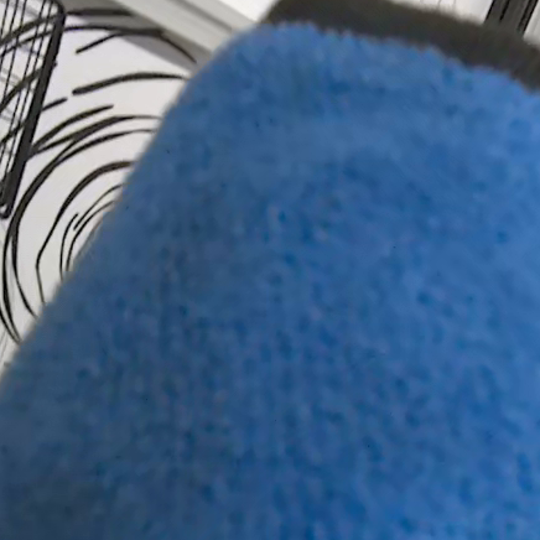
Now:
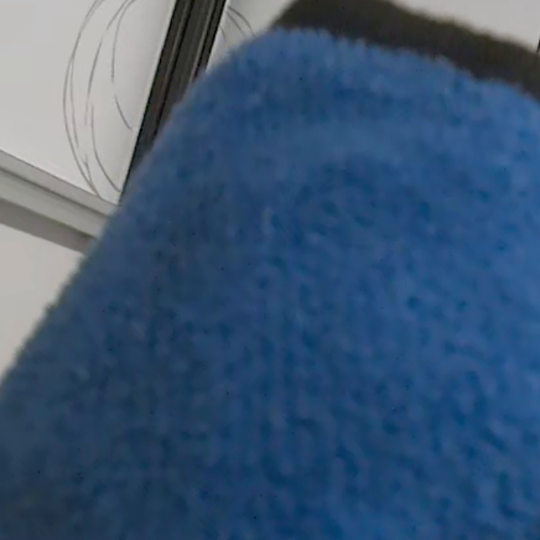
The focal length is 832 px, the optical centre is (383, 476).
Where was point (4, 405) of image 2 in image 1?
on the gripper
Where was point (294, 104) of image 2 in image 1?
on the gripper
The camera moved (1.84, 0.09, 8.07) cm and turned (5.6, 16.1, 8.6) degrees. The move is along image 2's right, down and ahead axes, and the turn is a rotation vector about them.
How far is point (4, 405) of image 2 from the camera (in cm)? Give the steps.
In image 1: it moves with the camera, so can't triangulate
Depth ~ 7.1 cm
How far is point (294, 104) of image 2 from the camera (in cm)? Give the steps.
In image 1: it moves with the camera, so can't triangulate
Depth ~ 6.9 cm
